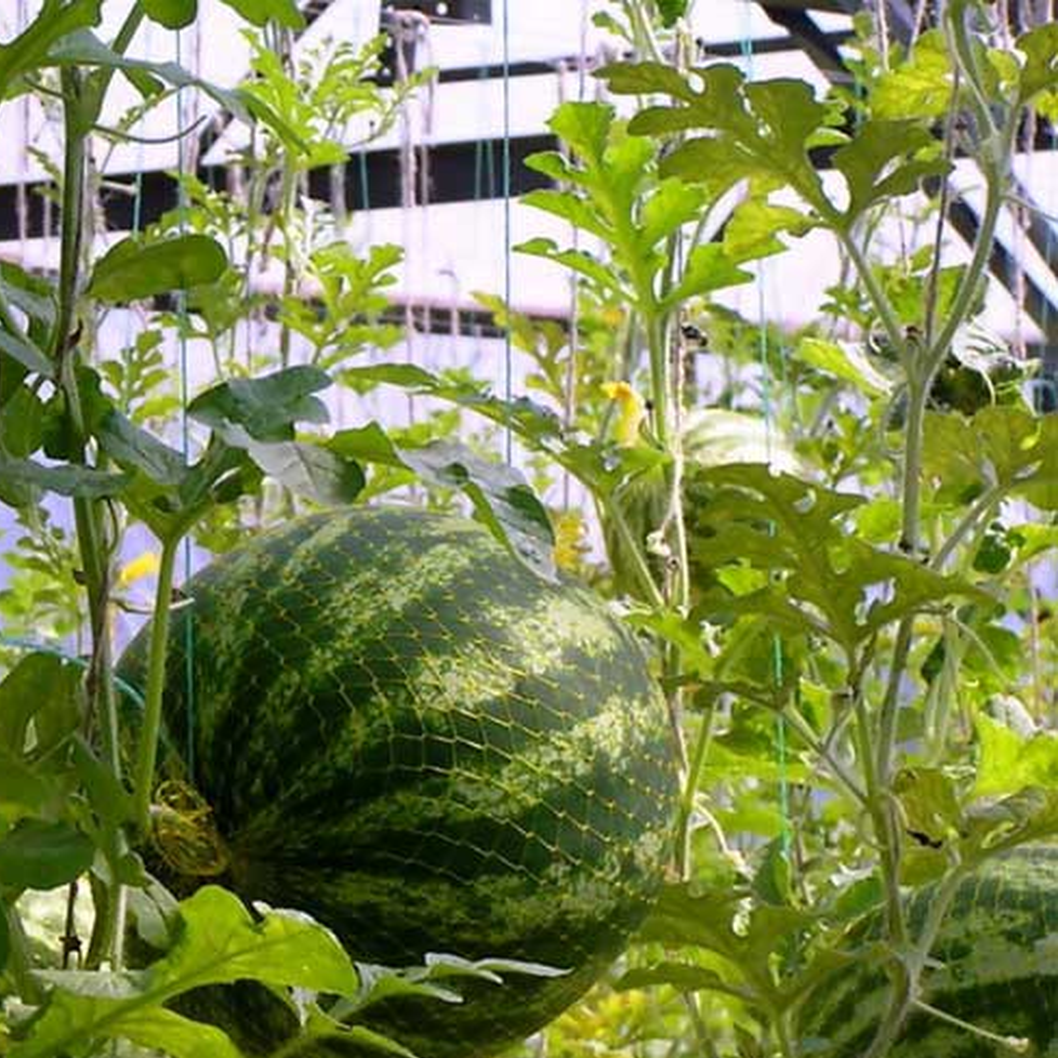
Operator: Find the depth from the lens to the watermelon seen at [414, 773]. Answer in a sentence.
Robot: From the lens, the watermelon seen at [414, 773] is about 4.6 ft away.
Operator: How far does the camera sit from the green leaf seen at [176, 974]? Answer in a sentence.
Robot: The green leaf seen at [176, 974] has a depth from the camera of 4.0 ft.
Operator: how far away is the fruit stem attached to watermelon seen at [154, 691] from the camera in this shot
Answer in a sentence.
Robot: From the viewpoint of this photo, the fruit stem attached to watermelon seen at [154, 691] is 4.3 ft away.
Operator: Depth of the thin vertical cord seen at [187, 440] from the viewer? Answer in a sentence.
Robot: The distance from the camera to the thin vertical cord seen at [187, 440] comes out to 5.0 ft.
